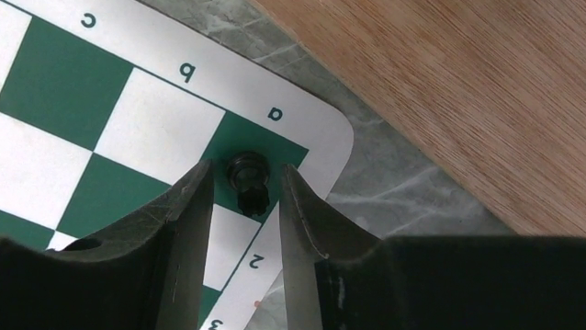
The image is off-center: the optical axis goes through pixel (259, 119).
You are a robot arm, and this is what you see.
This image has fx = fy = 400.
Q: Describe the black pawn's position with the gripper's fingertips as the reference point: three values x, y, z in inches, camera axes x right, y forward, z up.
A: (0.1, 0.2, 0.0)
